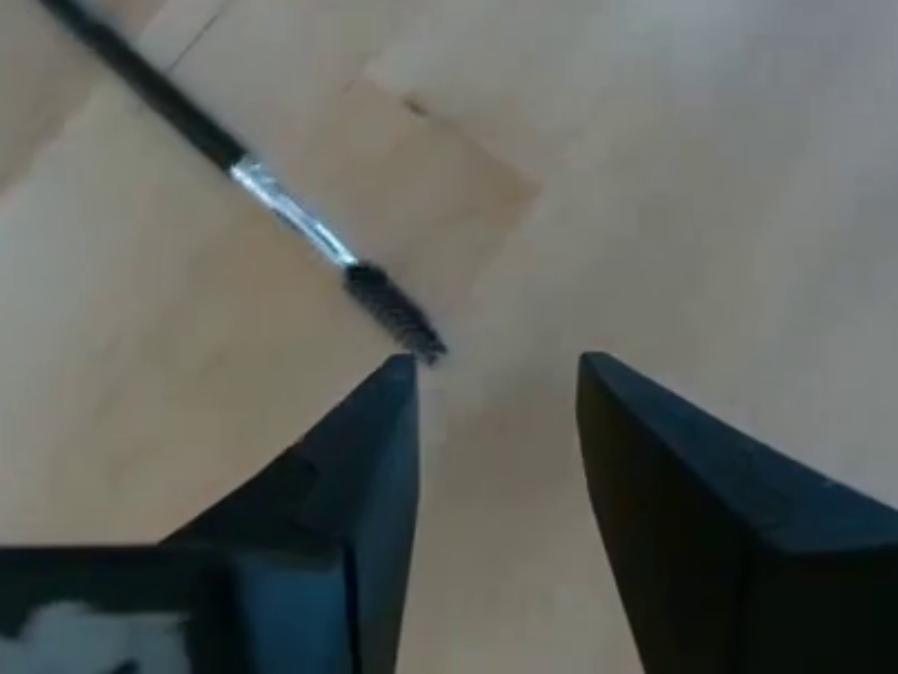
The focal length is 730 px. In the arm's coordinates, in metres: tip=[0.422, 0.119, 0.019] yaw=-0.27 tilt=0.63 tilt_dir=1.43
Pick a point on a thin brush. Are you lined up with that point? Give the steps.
Thin brush: pixel (370, 285)
Going straight down, the gripper lands at: (512, 405)
Gap right in the image ≈ -0.027 m
Gap up in the image ≈ 0.023 m
Image right, in the arm's axes = (cos(yaw), sin(yaw)) = (cos(-0.27), sin(-0.27)) = (0.964, -0.267)
Image up, in the arm's axes = (-sin(yaw), cos(yaw)) = (0.267, 0.964)
Move = gap right * image right + gap up * image up = -0.027 * (0.964, -0.267) + 0.023 * (0.267, 0.964) = (-0.020, 0.029) m
New position = tip + move = (0.422, 0.119) + (-0.020, 0.029) = (0.402, 0.148) m
Distance to move = sqrt((-0.020)^2 + 0.029^2) = 0.035 m
Lined up (within 0.02 m)? 0.035 >= 0.02, so no
